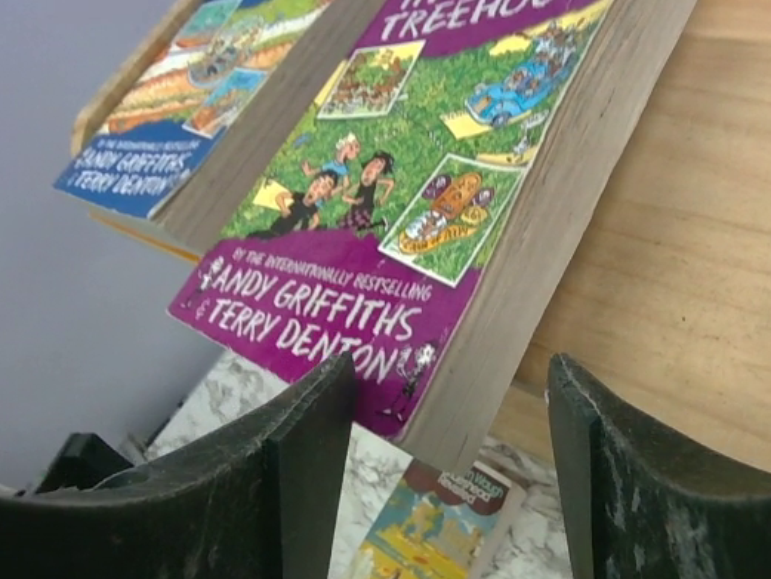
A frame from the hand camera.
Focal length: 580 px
Q: Answer true or false: in the wrist camera view, the gripper is to the right of the blue book at (179, 107).
A: true
Q: To stop the blue book at (179, 107) from being pushed sideways into the purple Treehouse book at (360, 243), which side of the blue book at (179, 107) should a stopper go on, right or left, as the camera sees it?
A: right
Q: Moving at the same steady speed straight from the camera, which could the gripper reach last, the blue book at (179, 107) or the purple Treehouse book at (360, 243)?
A: the blue book
Q: Suppose a lens blur is added that grows stronger with distance from the camera. Which of the purple Treehouse book at (360, 243) or the blue book at (179, 107) would be more blurred?
A: the blue book
